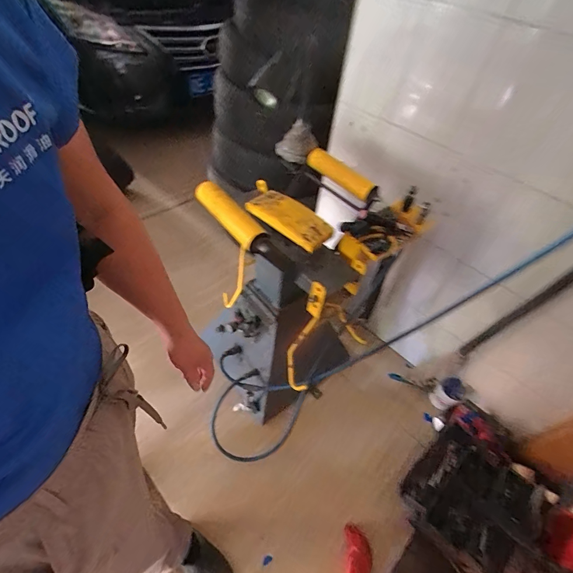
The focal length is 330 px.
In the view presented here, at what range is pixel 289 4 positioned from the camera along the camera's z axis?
67.9cm

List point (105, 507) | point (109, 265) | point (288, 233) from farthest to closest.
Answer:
point (288, 233) > point (109, 265) > point (105, 507)

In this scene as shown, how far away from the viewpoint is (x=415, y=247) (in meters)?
1.188

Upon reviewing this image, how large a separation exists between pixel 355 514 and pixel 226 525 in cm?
43.0

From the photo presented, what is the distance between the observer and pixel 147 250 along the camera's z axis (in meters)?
0.450

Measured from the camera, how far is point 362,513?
1128mm

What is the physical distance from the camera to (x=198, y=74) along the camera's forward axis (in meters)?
1.929

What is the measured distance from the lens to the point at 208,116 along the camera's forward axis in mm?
2100

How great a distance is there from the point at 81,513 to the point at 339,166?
88.1 centimetres

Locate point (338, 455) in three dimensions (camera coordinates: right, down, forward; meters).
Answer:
(0.198, 0.641, 1.271)

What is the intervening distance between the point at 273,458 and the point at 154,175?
1.985 meters

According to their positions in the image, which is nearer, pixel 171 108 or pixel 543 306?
pixel 543 306

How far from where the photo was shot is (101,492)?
369mm

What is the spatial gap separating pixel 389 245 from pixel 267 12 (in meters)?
0.621

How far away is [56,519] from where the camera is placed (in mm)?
335

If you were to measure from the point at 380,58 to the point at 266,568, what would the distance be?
5.105ft

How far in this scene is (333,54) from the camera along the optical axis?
36.71 inches

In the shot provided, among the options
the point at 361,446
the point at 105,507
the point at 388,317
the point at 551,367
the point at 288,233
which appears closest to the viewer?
the point at 105,507

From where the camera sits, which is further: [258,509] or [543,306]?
[258,509]

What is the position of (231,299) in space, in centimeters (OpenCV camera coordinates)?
(-20.1, 4.8, 123.3)

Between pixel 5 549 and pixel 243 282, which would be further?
pixel 243 282

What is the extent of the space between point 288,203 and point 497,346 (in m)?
0.839

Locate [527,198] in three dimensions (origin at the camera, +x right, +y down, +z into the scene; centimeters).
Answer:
(61.9, -22.8, 86.1)
